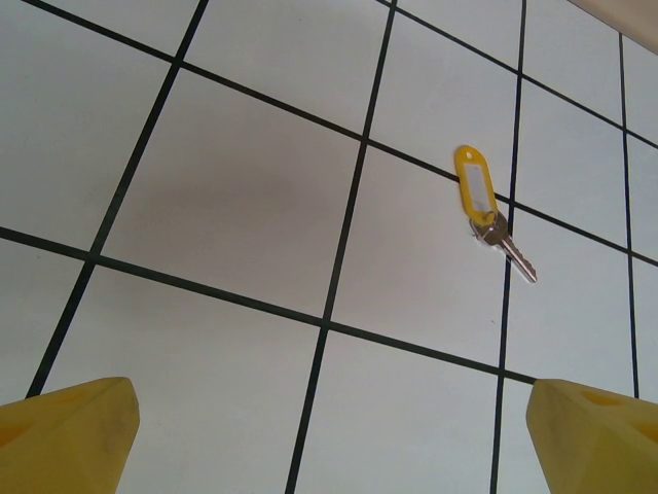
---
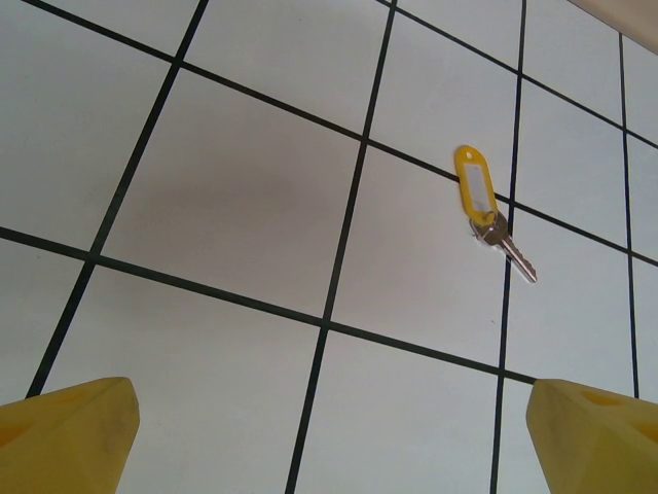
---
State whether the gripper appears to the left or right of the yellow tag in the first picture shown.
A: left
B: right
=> A
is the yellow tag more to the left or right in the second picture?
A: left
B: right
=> B
